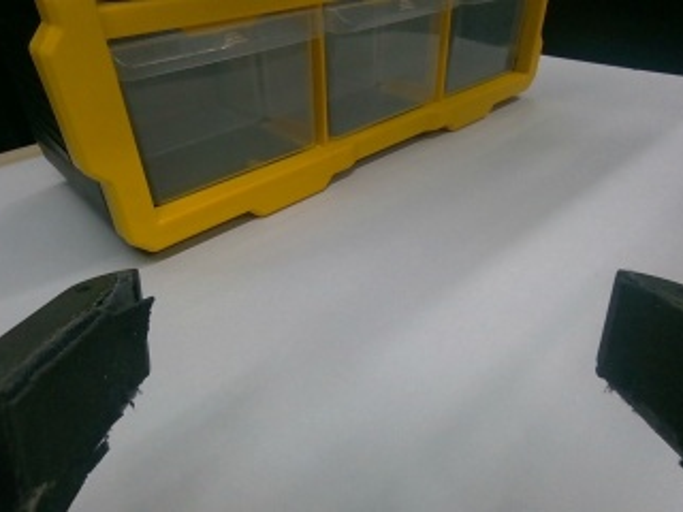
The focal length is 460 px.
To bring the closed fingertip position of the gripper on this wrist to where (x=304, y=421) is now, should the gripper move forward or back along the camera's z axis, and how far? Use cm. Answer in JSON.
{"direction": "forward", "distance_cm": 5.6}

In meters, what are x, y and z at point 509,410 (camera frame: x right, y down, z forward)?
(0.062, 0.057, 0.172)

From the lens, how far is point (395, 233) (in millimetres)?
266

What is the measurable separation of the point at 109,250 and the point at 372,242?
0.486 feet

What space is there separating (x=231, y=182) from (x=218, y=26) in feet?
0.268

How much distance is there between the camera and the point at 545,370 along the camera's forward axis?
18.7 cm

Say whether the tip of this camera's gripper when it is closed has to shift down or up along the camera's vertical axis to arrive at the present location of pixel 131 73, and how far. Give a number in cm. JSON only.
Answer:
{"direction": "up", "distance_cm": 8.5}

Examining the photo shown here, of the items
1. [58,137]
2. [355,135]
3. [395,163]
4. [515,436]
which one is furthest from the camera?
[395,163]

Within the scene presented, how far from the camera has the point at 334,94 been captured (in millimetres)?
291

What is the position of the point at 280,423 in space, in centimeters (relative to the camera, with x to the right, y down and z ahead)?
(-2.2, 6.1, 16.9)

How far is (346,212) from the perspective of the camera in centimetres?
28.5

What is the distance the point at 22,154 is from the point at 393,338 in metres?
0.347

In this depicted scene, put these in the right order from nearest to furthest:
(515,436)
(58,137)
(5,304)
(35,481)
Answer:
1. (35,481)
2. (515,436)
3. (5,304)
4. (58,137)

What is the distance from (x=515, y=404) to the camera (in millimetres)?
174

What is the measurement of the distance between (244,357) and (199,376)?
0.019m

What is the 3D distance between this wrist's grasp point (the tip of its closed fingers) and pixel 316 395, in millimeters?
81

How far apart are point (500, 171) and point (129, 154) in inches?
9.38

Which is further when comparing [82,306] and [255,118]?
[255,118]

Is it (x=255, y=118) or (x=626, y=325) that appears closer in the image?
(x=626, y=325)

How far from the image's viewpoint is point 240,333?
206 millimetres

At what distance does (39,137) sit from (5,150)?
0.120 metres

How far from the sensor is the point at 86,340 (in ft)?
0.224

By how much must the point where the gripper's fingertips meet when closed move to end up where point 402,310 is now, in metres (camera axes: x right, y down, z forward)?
(0.021, 0.018, 0.102)

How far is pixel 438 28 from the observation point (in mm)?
332

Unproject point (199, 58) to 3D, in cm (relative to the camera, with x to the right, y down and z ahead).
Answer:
(-6.6, -9.1, 21.2)

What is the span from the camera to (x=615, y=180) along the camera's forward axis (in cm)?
31.2

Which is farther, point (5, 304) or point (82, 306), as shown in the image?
point (5, 304)
